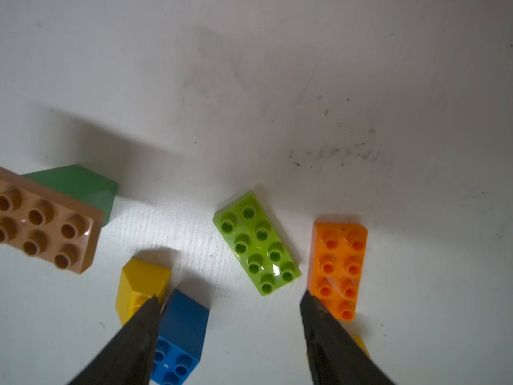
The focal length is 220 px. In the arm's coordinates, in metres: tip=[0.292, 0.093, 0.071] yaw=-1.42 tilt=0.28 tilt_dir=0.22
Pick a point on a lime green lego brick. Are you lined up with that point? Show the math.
Lime green lego brick: pixel (242, 222)
Where the gripper would land: (229, 246)
Offset right in the picture ≈ 0.008 m
Offset up in the picture ≈ 0.021 m
Picture right, in the arm's axes = (cos(yaw), sin(yaw)) = (cos(-1.42), sin(-1.42)) = (0.150, -0.989)
Picture up, in the arm's axes = (-sin(yaw), cos(yaw)) = (0.989, 0.150)
Move = offset right × picture right + offset up × picture up = 0.008 × (0.150, -0.989) + 0.021 × (0.989, 0.150) = (0.022, -0.005) m
Target = tip + move = (0.292, 0.093) + (0.022, -0.005) = (0.314, 0.088) m
Length of the move = √(0.022² + (-0.005)²) = 0.023 m
Lined up (within 0.02 m)? 0.023 ≥ 0.02, so no
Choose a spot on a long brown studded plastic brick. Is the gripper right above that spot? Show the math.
Long brown studded plastic brick: pixel (29, 217)
Where the gripper would land: (229, 246)
Offset right in the picture ≈ -0.093 m
Offset up in the picture ≈ 0.036 m
Picture right, in the arm's axes = (cos(yaw), sin(yaw)) = (cos(-1.42), sin(-1.42)) = (0.150, -0.989)
Picture up, in the arm's axes = (-sin(yaw), cos(yaw)) = (0.989, 0.150)
Move = offset right × picture right + offset up × picture up = -0.093 × (0.150, -0.989) + 0.036 × (0.989, 0.150) = (0.022, 0.097) m
Target = tip + move = (0.292, 0.093) + (0.022, 0.097) = (0.314, 0.190) m
Length of the move = √(0.022² + 0.097²) = 0.099 m
Lined up (within 0.02 m)? 0.099 ≥ 0.02, so no
